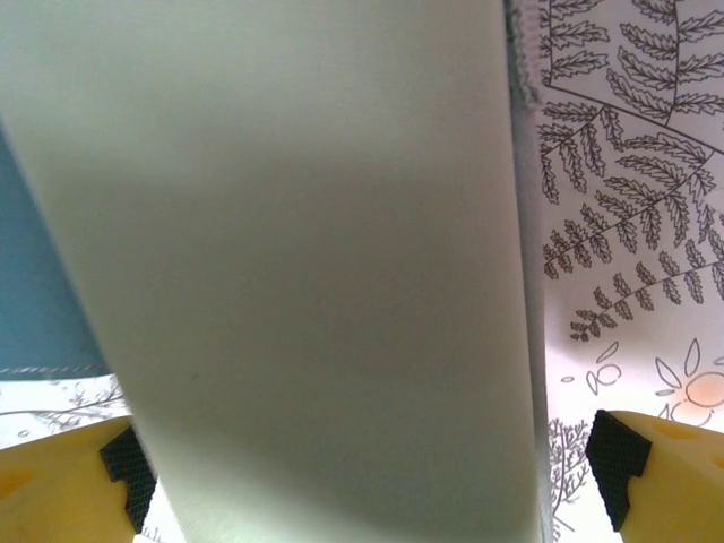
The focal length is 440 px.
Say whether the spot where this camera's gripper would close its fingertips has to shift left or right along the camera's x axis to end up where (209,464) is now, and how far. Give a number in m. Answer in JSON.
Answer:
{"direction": "left", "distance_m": 0.030}

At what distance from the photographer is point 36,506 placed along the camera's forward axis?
62 mm

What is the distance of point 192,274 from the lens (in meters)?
0.068

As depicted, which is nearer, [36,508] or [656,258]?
[36,508]

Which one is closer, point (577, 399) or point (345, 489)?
point (345, 489)

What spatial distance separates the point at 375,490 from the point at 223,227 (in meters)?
0.054

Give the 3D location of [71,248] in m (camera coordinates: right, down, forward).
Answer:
(-0.046, -0.004, 0.068)

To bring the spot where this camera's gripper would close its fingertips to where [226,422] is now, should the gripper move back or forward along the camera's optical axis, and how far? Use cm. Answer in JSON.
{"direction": "back", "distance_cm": 1.7}

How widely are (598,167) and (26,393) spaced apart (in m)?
0.169

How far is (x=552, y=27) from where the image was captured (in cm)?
8.3

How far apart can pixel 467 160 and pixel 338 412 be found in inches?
1.80

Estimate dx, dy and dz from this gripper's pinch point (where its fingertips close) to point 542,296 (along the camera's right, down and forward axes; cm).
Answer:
(4.0, -2.9, 1.0)

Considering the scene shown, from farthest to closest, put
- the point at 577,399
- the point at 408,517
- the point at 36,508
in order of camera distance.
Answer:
the point at 577,399
the point at 408,517
the point at 36,508

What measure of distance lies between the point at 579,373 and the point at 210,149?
0.327 feet

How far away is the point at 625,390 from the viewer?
11.1cm

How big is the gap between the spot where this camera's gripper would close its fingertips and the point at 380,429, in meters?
0.019

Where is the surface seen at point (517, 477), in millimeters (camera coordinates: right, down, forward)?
(28, 38, 80)

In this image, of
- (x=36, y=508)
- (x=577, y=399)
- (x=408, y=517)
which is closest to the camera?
(x=36, y=508)

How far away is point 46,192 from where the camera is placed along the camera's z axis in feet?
0.214

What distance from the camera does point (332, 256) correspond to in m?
0.066

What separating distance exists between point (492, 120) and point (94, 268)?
6.4 centimetres

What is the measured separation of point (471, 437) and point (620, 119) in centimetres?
6.9

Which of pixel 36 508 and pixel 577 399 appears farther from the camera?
pixel 577 399

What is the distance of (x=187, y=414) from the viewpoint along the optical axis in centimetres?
7.6

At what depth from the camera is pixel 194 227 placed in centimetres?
6.6

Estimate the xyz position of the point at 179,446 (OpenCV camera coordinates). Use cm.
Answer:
(-3.3, 3.1, 7.8)

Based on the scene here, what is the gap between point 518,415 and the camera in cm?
7.7
